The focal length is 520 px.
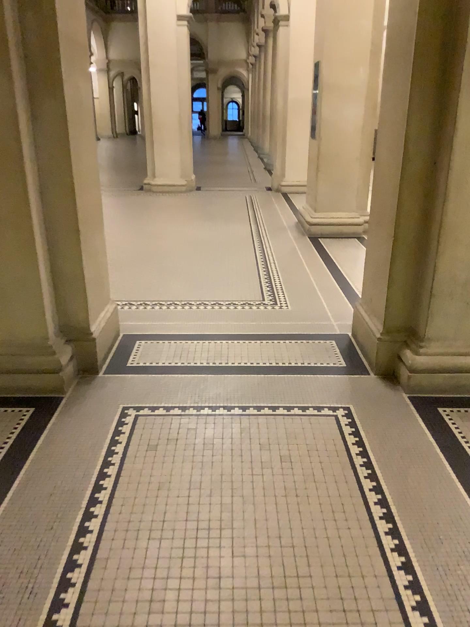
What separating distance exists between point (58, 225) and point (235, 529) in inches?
72.7

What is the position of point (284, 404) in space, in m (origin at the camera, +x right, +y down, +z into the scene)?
(0.27, 0.53, 2.80)

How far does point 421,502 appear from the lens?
6.89 feet

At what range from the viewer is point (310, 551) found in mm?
1860

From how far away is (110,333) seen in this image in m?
3.58

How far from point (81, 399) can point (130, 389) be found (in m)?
0.27

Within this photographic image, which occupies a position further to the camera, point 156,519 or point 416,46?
point 416,46

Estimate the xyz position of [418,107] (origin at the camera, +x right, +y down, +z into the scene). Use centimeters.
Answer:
(95, -102, 267)

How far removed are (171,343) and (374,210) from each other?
1.57 metres

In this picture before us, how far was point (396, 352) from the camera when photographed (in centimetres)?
304

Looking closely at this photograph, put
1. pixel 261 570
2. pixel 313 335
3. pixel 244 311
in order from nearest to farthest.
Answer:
1. pixel 261 570
2. pixel 313 335
3. pixel 244 311

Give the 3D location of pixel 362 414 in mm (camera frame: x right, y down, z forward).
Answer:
(669, 560, 2711)

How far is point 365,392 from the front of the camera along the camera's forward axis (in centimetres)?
294

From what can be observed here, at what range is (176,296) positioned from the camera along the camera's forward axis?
4426 mm

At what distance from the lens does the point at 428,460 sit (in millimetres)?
2344

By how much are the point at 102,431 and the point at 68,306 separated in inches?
33.6

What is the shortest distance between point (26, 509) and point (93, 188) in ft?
6.20

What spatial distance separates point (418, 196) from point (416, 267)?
38cm

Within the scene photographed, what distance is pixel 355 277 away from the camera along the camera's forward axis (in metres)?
4.86

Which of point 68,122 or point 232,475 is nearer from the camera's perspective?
point 232,475

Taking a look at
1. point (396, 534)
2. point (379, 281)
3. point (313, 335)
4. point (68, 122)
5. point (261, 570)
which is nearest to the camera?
point (261, 570)

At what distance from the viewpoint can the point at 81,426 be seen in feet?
8.50

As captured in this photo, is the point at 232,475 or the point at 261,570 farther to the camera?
the point at 232,475
